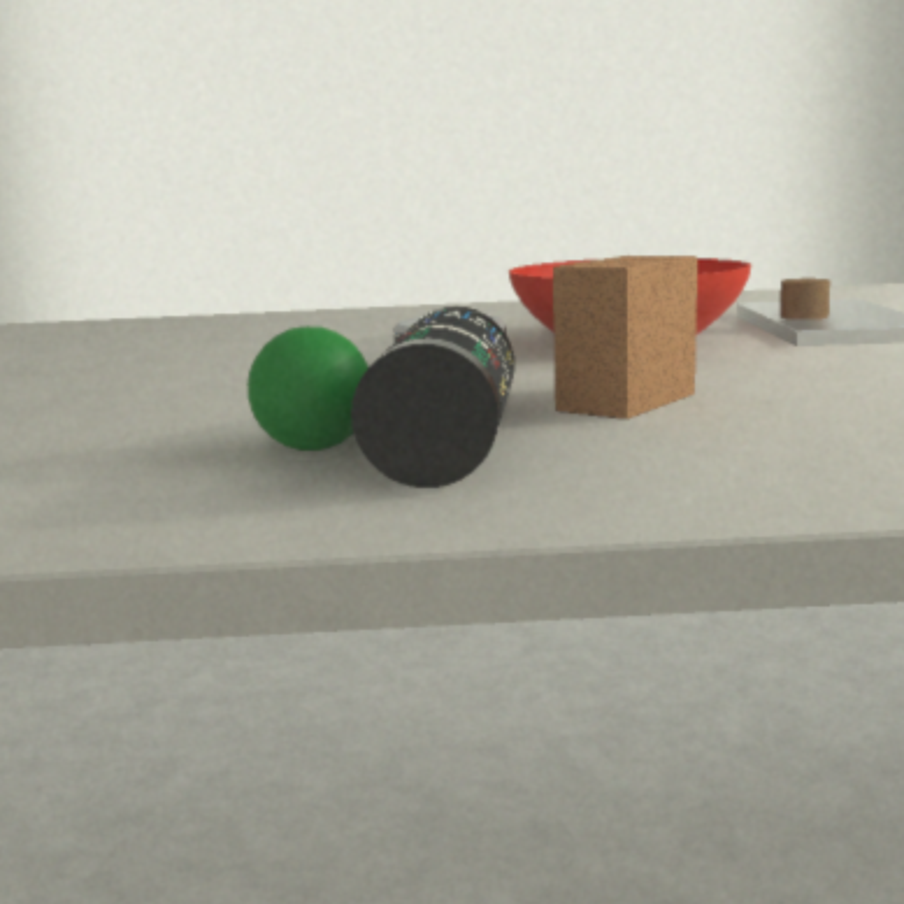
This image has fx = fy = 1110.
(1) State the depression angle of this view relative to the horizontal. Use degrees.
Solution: 14
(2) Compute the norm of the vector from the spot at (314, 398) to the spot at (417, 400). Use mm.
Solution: 75
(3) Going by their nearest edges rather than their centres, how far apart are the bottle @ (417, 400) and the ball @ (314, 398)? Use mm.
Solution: 4
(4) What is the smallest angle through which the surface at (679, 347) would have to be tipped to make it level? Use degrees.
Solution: 90
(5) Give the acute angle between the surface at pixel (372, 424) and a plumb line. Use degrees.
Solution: 0
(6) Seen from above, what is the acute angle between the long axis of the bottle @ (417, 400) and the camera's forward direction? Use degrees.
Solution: 7
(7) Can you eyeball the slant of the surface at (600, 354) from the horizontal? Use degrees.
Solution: 90
